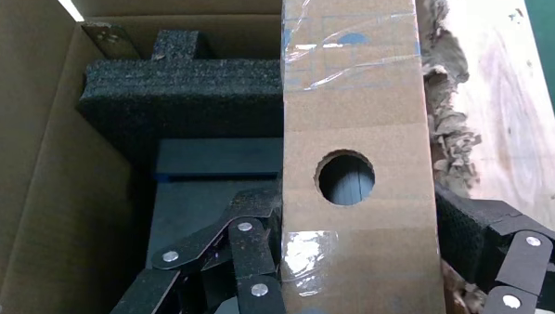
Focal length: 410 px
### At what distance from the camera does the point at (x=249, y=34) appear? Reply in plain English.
Roughly 446 millimetres.

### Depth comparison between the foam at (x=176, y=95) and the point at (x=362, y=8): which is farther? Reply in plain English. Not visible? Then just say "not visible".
Probably the foam at (x=176, y=95).

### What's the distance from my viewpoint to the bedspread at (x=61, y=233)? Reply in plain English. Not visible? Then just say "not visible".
not visible

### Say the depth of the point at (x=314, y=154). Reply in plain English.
130 millimetres or so.

